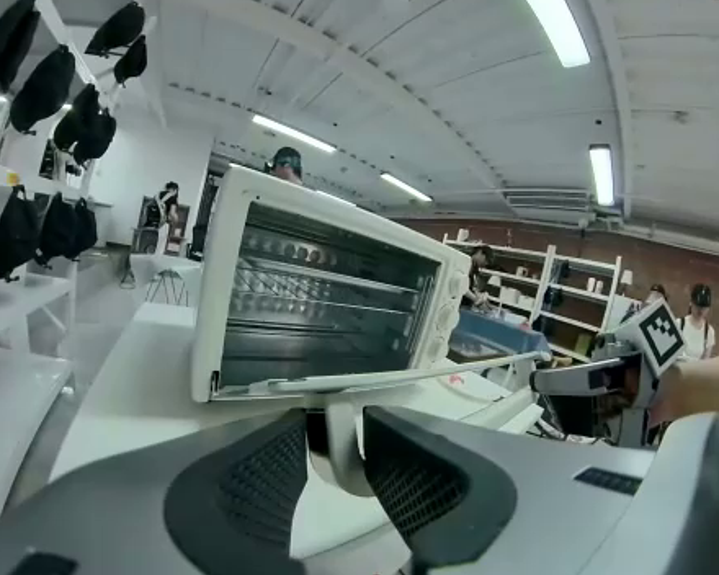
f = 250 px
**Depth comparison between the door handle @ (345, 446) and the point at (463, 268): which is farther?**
The point at (463, 268).

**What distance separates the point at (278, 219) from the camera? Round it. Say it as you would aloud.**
Ten inches.

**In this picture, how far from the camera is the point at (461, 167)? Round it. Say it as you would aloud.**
One hundred forty inches.

